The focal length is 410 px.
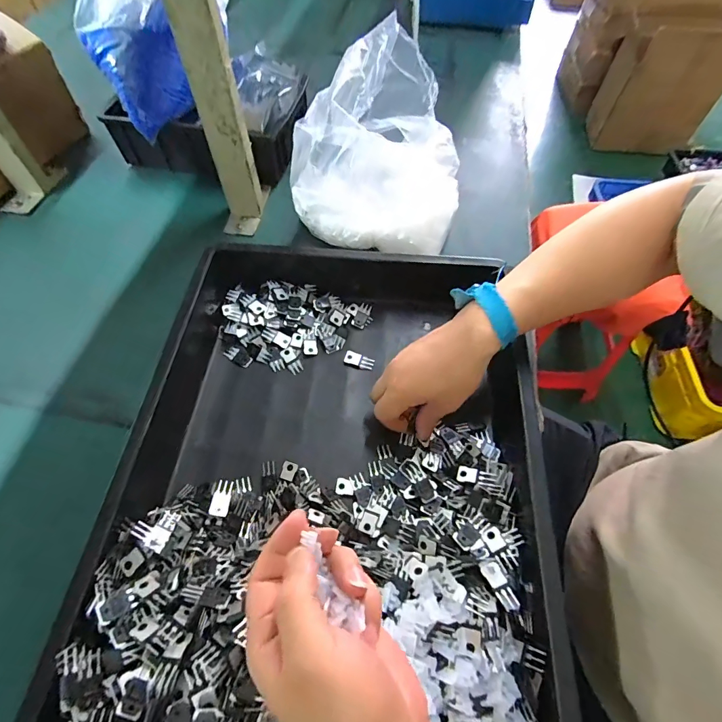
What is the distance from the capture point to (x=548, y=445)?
556 mm

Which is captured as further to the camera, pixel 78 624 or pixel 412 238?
pixel 412 238

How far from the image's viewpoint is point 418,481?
1.298ft

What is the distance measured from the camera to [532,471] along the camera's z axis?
34.9 cm

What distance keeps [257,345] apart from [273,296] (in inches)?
2.48

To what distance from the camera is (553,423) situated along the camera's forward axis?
56.6 centimetres

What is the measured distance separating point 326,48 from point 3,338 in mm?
941

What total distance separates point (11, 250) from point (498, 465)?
0.745m

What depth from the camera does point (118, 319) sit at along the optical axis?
506 mm

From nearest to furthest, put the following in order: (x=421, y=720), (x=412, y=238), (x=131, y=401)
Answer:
(x=421, y=720) → (x=131, y=401) → (x=412, y=238)

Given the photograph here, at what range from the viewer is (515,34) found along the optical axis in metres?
0.983

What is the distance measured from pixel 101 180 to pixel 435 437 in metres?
0.718

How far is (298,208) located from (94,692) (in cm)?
49.2

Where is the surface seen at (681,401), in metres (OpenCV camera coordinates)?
(0.918, 0.115, 1.161)

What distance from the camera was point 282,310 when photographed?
49.3 centimetres

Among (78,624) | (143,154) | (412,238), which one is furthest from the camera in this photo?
(143,154)

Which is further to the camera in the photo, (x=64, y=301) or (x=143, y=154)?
(x=143, y=154)

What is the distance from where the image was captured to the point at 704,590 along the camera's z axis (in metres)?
0.245

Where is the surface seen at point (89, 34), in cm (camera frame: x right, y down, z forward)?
(-39.5, -47.5, 59.0)

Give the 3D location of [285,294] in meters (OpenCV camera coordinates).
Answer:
(-0.092, -0.082, 0.496)

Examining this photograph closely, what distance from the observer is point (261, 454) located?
0.426m

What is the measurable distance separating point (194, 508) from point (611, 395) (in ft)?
4.915

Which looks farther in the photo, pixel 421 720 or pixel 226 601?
pixel 226 601
